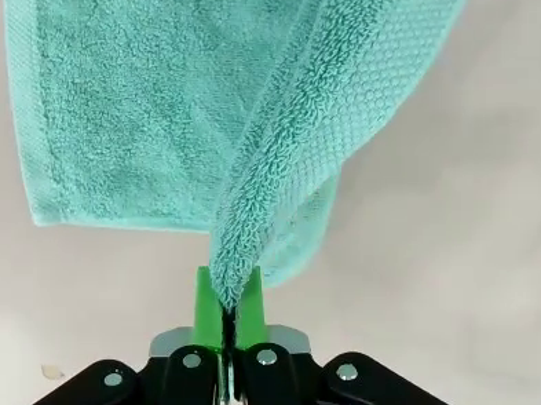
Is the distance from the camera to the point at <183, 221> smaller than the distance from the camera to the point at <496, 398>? yes
